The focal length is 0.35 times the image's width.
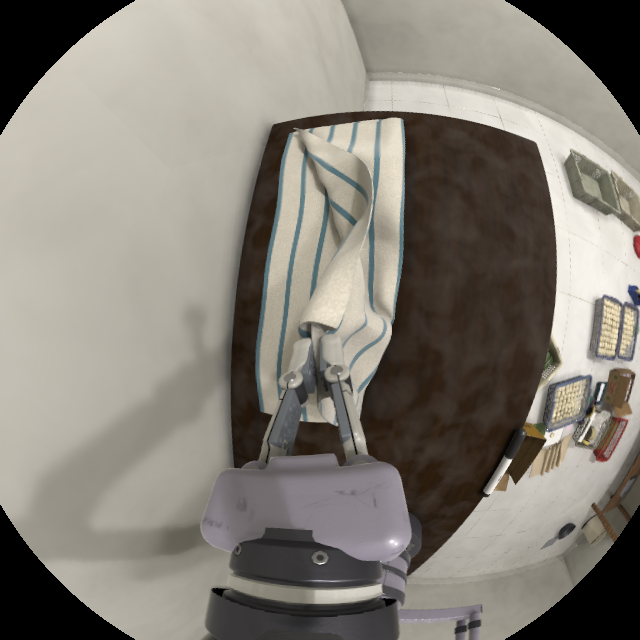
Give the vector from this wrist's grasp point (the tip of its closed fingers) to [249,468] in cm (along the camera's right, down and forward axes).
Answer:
(-2.2, 2.4, -6.9)

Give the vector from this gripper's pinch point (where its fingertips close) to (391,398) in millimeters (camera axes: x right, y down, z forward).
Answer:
(98, 82, 151)

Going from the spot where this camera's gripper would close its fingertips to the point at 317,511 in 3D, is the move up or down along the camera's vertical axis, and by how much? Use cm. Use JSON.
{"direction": "down", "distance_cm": 2.0}

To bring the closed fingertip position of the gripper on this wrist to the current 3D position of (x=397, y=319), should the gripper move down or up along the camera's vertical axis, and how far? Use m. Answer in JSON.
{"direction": "up", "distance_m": 0.024}

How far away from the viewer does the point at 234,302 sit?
0.364 meters

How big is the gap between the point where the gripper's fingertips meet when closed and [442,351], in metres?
0.202

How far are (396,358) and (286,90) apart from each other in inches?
23.95

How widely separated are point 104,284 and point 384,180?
34.5cm

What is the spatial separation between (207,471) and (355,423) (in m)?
0.426

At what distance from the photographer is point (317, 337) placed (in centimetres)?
14.3

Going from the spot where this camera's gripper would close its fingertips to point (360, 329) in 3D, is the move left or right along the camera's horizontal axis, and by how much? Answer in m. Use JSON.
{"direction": "right", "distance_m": 0.041}

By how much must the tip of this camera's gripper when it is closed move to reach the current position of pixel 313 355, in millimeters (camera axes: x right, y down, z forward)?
(-3, -4, -2)

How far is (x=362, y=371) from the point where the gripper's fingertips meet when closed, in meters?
0.151

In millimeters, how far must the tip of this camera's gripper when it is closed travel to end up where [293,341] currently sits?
196

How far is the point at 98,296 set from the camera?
0.472 feet

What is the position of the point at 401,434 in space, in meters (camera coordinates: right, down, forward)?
(0.117, 0.164, 0.275)

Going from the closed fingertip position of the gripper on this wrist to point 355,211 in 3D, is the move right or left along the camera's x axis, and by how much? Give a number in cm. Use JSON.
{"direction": "right", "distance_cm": 4.5}

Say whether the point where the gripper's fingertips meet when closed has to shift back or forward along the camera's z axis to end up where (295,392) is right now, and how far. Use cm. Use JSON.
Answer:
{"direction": "back", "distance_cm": 3.0}

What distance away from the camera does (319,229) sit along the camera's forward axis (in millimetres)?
296

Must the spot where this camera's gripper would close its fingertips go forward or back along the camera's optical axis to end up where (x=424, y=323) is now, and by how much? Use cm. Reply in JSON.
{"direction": "forward", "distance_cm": 13.2}
